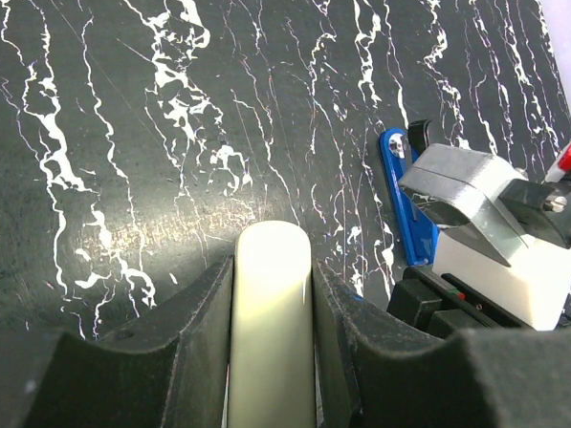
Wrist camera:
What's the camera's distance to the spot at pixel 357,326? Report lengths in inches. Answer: 3.1 in
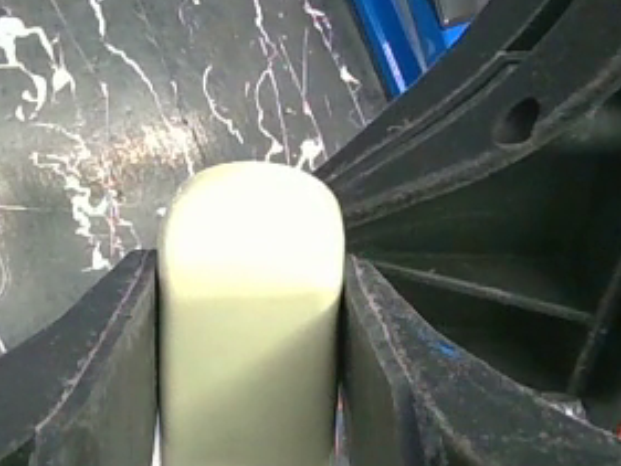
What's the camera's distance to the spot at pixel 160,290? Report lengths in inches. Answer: 5.1 in
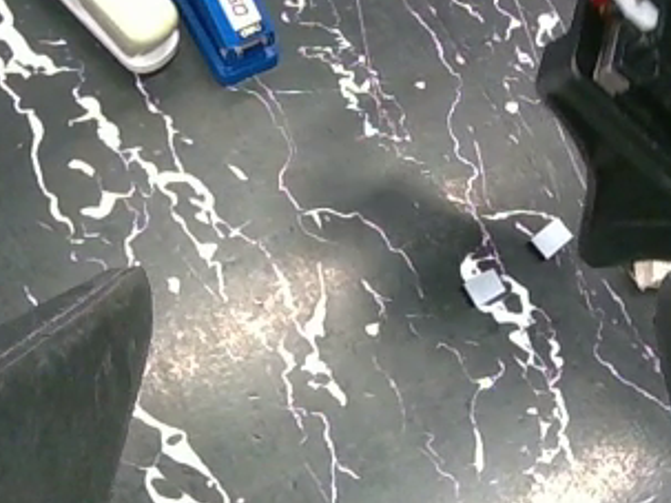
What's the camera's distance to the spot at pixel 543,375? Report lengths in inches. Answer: 16.0 in
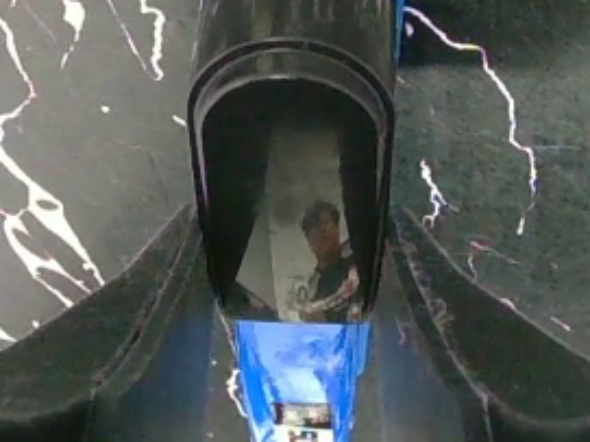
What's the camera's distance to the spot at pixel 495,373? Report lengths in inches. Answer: 3.1 in
